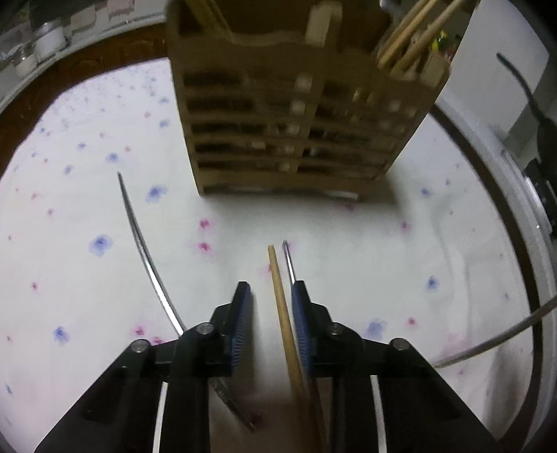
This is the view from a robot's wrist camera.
(1) What is the distance between the camera and the wooden chopstick at pixel x=285, y=319?
Solution: 12 centimetres
(2) What's the camera depth reading for the wooden holder at pixel x=287, y=138?
Solution: 12 centimetres
(3) depth from camera for the cloth at pixel x=82, y=283
Solution: 11 centimetres
(4) What depth does the camera see point x=258, y=124 at?
Solution: 11 centimetres
(5) Give me the range from the camera to point x=201, y=54.
Solution: 7 centimetres
(6) Determine whether point x=181, y=162 is located at a distance greater than 30 centimetres from the camera. Reply YES or NO.
Solution: NO
(7) Tell me how far it is between the cloth at pixel x=82, y=283 and point x=258, y=124.
Solution: 16 centimetres
(8) Hey, which is nearer the camera, point x=423, y=91 or point x=365, y=184?
Solution: point x=423, y=91
